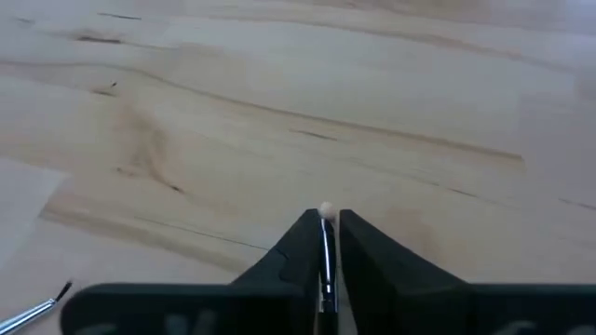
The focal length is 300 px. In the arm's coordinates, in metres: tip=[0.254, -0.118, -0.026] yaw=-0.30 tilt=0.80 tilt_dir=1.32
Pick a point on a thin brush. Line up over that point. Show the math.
Thin brush: pixel (326, 256)
Where the gripper would land: (327, 219)
Offset right in the picture ≈ -0.001 m
Offset up in the picture ≈ -0.013 m
Picture right, in the arm's axes = (cos(yaw), sin(yaw)) = (cos(-0.30), sin(-0.30)) = (0.955, -0.296)
Picture up, in the arm's axes = (-sin(yaw), cos(yaw)) = (0.296, 0.955)
Move = offset right * picture right + offset up * picture up = -0.001 * (0.955, -0.296) + (-0.013) * (0.296, 0.955) = (-0.005, -0.012) m
New position = tip + move = (0.254, -0.118) + (-0.005, -0.012) = (0.249, -0.130) m
Length of the move = sqrt((-0.005)^2 + (-0.012)^2) = 0.013 m
Lined up before the move (within 0.02 m)? 0.013 < 0.02, so yes
